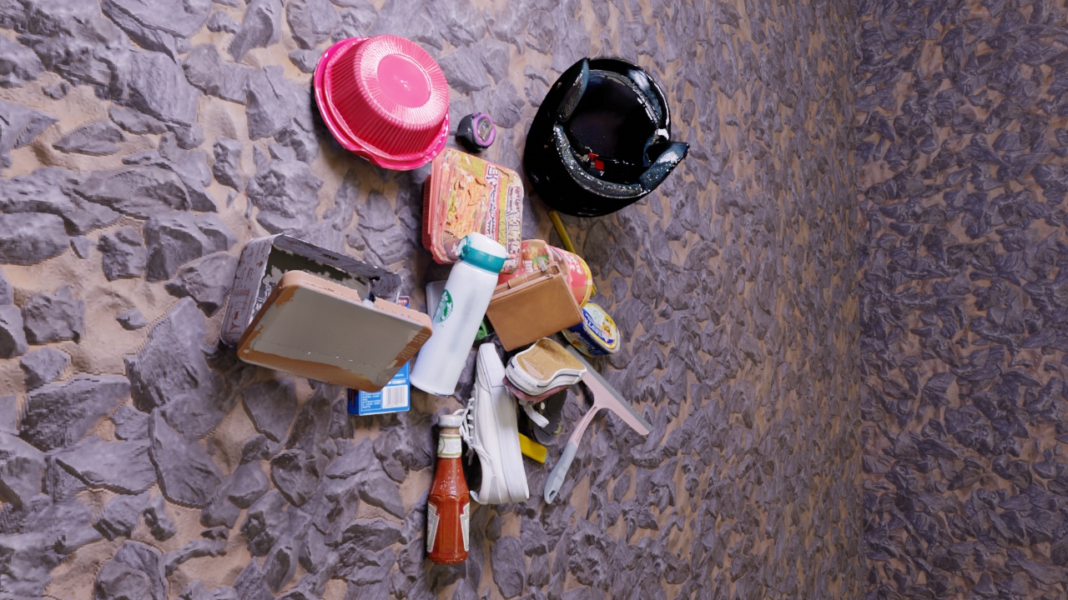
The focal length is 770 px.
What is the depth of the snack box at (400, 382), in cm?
101.8
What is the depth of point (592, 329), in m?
1.345
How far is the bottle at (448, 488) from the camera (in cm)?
108.9
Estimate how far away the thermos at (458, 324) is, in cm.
104.9
